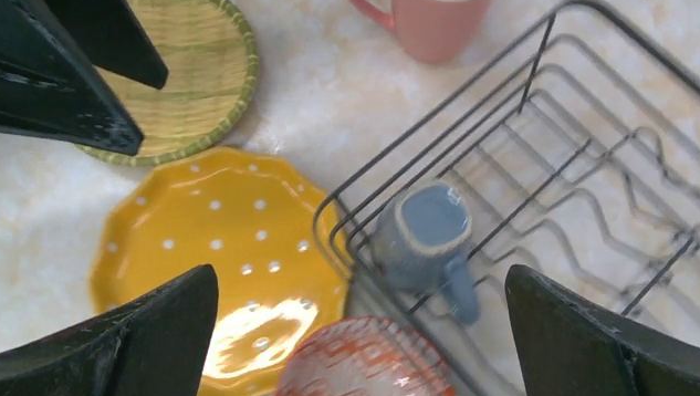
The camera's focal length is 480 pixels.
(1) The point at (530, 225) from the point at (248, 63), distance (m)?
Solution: 0.272 m
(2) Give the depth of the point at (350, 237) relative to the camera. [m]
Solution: 0.359 m
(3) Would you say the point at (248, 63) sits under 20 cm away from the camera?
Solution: No
